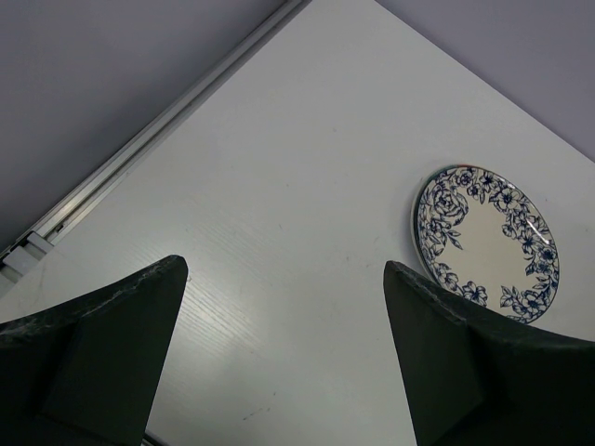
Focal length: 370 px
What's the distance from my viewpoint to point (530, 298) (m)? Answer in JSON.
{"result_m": 0.462}

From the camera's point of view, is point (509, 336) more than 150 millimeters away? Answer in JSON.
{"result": false}

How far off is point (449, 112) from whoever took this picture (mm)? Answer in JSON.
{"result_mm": 576}

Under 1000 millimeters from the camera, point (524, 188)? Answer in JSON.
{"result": true}

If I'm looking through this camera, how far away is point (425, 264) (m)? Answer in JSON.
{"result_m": 0.440}

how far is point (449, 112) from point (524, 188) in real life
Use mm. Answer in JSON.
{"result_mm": 166}

